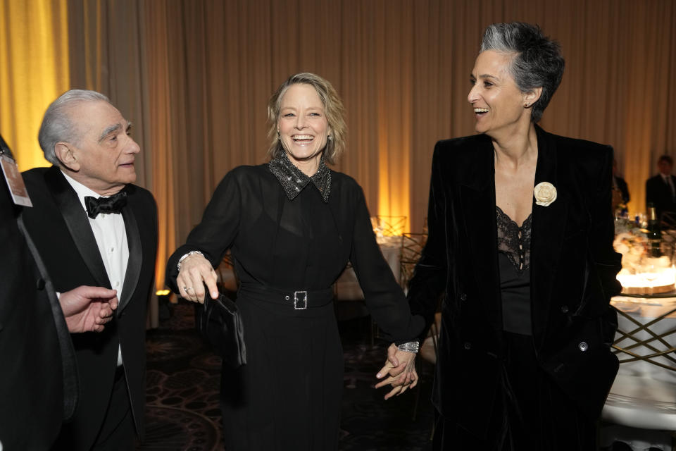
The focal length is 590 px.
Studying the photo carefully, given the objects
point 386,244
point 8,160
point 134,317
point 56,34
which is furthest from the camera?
point 386,244

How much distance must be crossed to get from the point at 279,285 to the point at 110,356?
0.61 metres

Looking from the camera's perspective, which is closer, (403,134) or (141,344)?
(141,344)

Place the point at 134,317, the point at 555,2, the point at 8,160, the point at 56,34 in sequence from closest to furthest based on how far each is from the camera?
the point at 8,160 < the point at 134,317 < the point at 56,34 < the point at 555,2

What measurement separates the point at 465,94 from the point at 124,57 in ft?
19.0

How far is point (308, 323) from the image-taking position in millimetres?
2016

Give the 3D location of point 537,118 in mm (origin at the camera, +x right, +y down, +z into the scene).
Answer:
(657, -351, 1931)

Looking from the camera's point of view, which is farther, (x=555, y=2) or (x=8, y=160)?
(x=555, y=2)

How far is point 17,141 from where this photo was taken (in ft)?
13.8

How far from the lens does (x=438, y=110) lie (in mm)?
9555

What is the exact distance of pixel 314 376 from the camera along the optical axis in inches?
79.8

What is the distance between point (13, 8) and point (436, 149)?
3697 millimetres

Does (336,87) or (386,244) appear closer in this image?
(386,244)

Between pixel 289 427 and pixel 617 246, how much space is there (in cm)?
244

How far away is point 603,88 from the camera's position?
10492mm

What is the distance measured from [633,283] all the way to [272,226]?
213 centimetres

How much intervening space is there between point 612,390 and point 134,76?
4.98m

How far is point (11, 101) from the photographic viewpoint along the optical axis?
13.8ft

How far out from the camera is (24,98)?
14.0ft

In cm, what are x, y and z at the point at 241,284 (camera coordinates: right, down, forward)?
(-34, 21, 208)

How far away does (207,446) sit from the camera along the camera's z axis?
3.46m

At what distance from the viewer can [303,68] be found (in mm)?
8625

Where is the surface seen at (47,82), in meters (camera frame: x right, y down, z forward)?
(-2.23, -1.10, 4.50)
